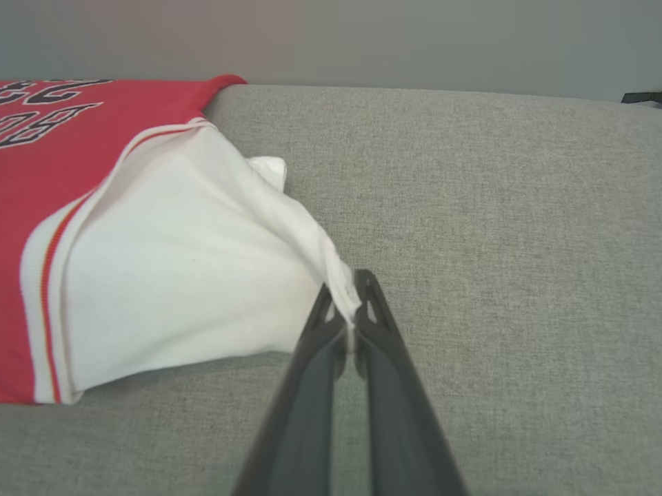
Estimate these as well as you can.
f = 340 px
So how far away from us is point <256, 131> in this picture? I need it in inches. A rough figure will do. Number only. 8
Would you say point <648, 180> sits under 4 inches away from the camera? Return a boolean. false
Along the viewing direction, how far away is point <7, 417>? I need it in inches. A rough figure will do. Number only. 6
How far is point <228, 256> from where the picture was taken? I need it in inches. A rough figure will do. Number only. 6
